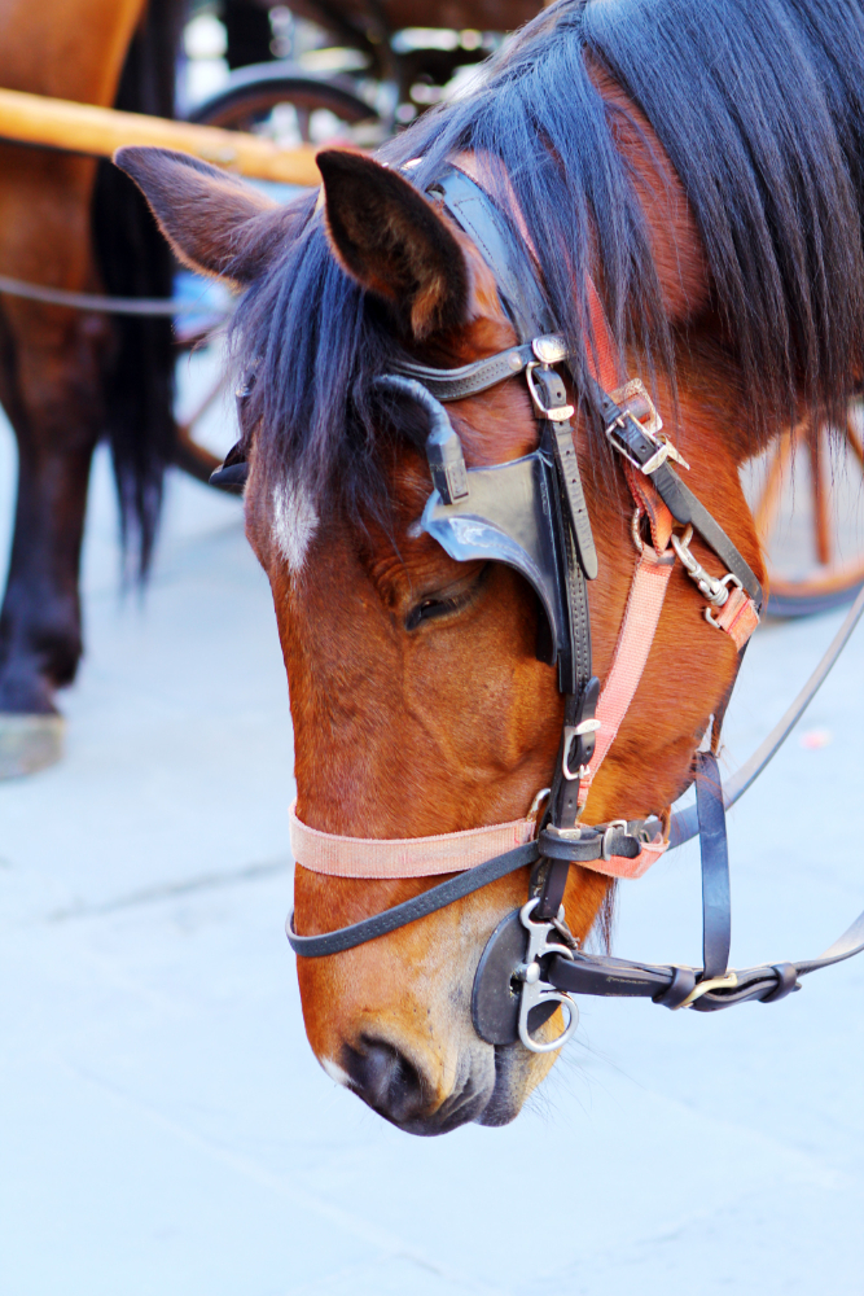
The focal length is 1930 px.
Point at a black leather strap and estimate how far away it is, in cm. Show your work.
Location: (412, 906)
Edge pixels: (295, 953), (536, 854)
Size in the image = sqrt((536 - 295)^2 + (953 - 854)^2) = 261 px
Real size: about 19.2 cm
Depth = focal length * real size / size in the image = 1930 * 19.2 / 261 = 142.0 cm
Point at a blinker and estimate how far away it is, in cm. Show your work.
Location: (492, 512)
Edge pixels: (397, 375), (568, 649)
Size in the image = sqrt((568 - 397)^2 + (649 - 375)^2) = 323 px
Real size: about 22.7 cm
Depth = focal length * real size / size in the image = 1930 * 22.7 / 323 = 135.6 cm
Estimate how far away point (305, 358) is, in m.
1.403
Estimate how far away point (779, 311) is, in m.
1.488
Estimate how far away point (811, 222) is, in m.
1.499
